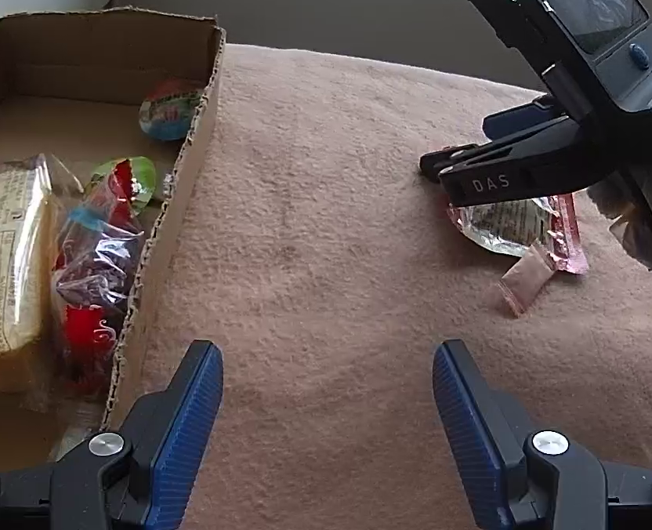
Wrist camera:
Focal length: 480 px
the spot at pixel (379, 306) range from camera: 22.9 centimeters
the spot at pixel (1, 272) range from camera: 15.4 centimeters
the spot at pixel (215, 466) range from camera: 17.1 centimeters
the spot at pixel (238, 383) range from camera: 19.2 centimeters
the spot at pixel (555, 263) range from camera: 26.3 centimeters
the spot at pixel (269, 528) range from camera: 16.0 centimeters
